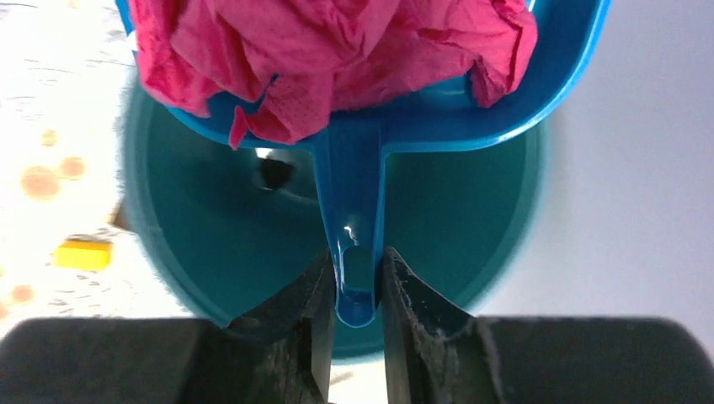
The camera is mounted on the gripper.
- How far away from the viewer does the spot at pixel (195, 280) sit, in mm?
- 212 mm
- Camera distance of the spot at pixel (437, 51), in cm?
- 10.5 cm
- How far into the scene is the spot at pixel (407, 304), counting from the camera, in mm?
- 83 mm
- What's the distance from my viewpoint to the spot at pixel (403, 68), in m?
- 0.109 m
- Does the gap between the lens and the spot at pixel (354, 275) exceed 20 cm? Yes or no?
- No
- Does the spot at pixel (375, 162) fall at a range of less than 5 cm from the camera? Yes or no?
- No
